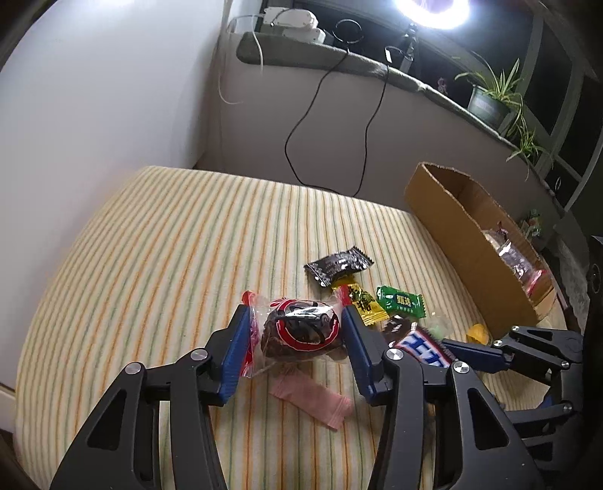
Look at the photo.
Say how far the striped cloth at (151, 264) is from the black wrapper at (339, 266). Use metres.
Around 0.145 metres.

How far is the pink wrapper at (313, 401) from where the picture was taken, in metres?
Around 0.113 metres.

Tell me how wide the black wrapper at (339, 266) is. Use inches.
Around 0.9 inches.

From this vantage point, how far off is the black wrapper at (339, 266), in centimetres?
Around 17.7 centimetres.

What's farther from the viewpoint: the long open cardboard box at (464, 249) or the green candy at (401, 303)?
The long open cardboard box.

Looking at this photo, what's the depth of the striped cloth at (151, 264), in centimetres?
Around 14.9 centimetres.

